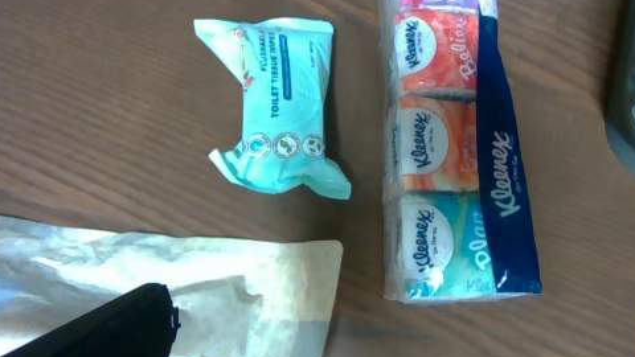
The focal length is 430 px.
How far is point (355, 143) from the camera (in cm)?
28.2
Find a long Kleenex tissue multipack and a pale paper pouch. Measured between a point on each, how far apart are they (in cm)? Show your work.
Long Kleenex tissue multipack: at (461, 245), depth ≈ 20.8 cm
Pale paper pouch: at (37, 271), depth ≈ 22.5 cm
Difference across the image ≈ 22.1 cm
Depth difference = 22.5 - 20.8 = 1.7 cm
Total distance = √(difference across the image² + depth difference²) = √(22.1² + 1.7²) = 22.2 cm
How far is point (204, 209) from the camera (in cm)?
26.0
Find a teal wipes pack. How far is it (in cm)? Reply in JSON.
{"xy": [273, 52], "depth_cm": 24.8}
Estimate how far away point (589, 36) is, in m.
0.326
